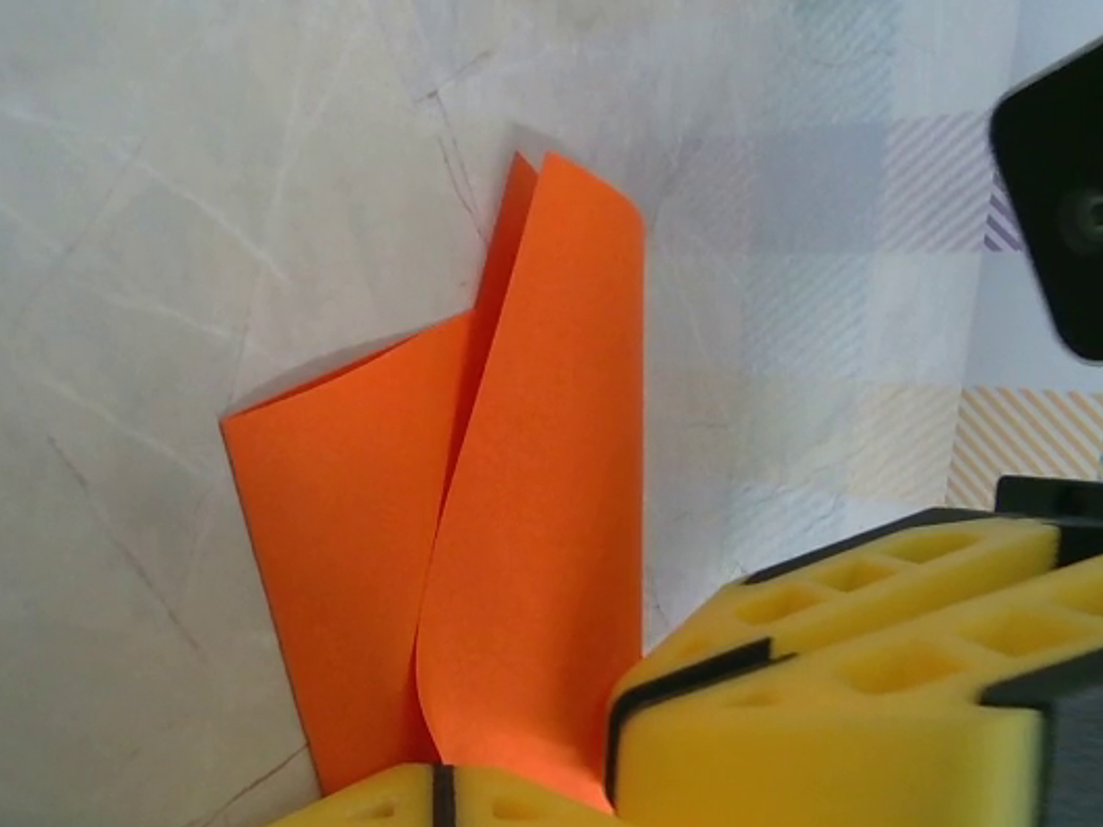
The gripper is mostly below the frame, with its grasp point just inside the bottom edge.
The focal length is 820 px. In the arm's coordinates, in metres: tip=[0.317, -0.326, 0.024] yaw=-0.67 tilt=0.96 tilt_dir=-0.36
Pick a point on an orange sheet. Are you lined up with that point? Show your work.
Orange sheet: at (440, 494)
Going straight down, the gripper lands at: (404, 795)
Gap right in the picture ≈ 0.005 m
Gap up in the picture ≈ 0.035 m
Picture right, in the arm's axes = (cos(yaw), sin(yaw)) = (cos(-0.67), sin(-0.67)) = (0.784, -0.621)
Picture up, in the arm's axes = (-sin(yaw), cos(yaw)) = (0.621, 0.784)
Move = gap right * picture right + gap up * picture up = 0.005 * (0.784, -0.621) + 0.035 * (0.621, 0.784) = (0.026, 0.024) m
New position = tip + move = (0.317, -0.326) + (0.026, 0.024) = (0.343, -0.302) m
Distance to move = sqrt(0.026^2 + 0.024^2) = 0.035 m
Lined up (within 0.02 m)? 0.035 >= 0.02, so no
